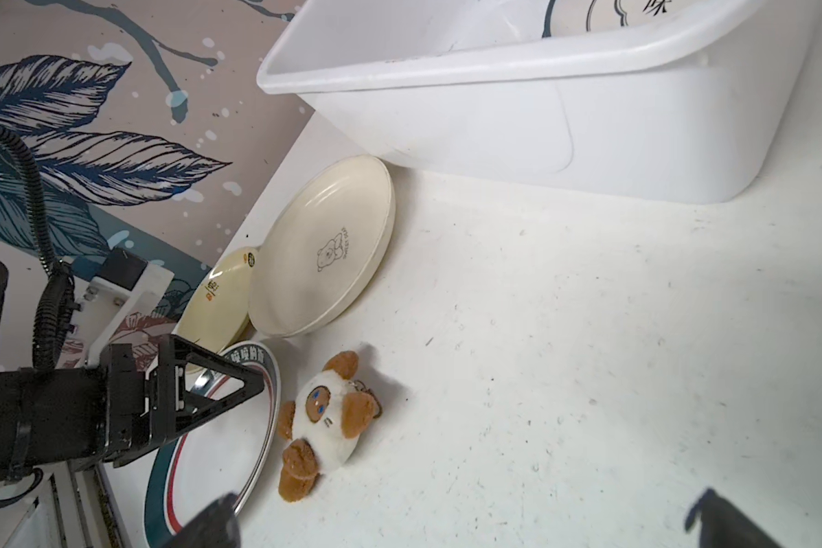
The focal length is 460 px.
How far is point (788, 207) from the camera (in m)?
0.258
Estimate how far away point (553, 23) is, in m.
0.357
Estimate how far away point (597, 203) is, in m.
0.330
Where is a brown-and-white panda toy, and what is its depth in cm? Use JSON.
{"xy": [336, 405], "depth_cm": 33.0}
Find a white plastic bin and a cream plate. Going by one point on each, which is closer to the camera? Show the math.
White plastic bin: at (432, 73), depth ≈ 24.9 cm
Cream plate: at (318, 256), depth ≈ 49.8 cm
Depths: 24.9 < 49.8
Closer to the camera: white plastic bin
